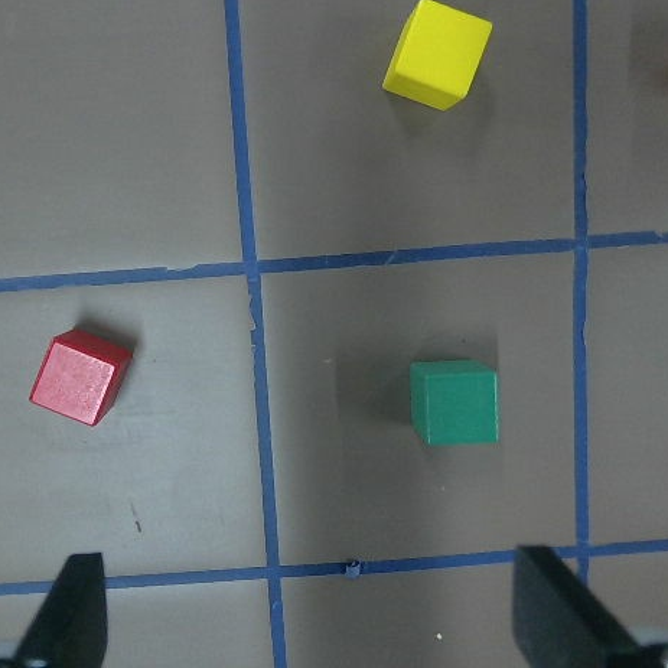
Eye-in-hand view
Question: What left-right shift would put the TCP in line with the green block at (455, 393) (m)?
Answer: right by 0.126 meters

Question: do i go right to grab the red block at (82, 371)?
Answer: nope

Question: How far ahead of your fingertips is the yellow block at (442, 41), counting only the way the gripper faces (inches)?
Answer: 11.3 inches

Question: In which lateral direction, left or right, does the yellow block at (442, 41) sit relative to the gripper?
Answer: right

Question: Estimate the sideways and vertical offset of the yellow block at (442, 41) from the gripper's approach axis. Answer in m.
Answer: right by 0.109 meters, up by 0.209 meters

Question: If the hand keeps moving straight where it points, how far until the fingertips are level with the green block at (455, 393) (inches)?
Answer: 11.6 inches

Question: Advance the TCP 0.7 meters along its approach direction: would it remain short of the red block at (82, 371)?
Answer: nope

